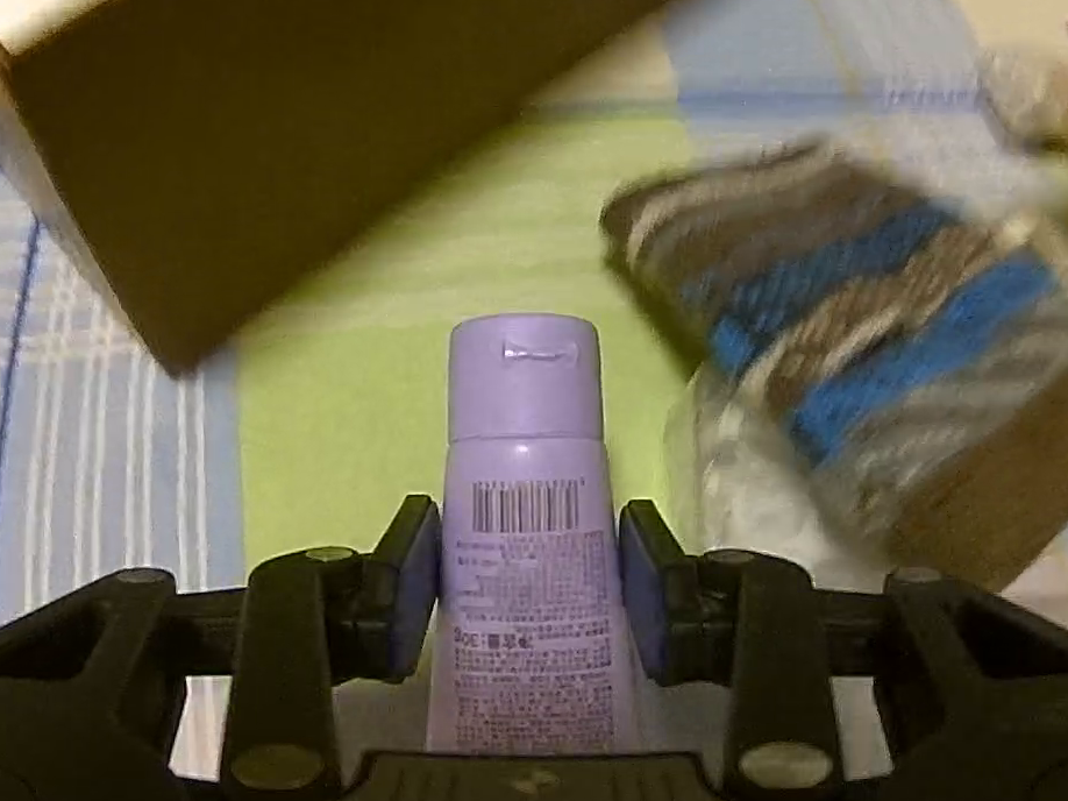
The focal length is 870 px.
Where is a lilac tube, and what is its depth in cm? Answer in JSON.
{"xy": [532, 664], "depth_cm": 12.4}
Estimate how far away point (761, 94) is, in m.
0.296
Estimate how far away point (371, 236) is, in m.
0.252
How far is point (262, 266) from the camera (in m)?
0.221
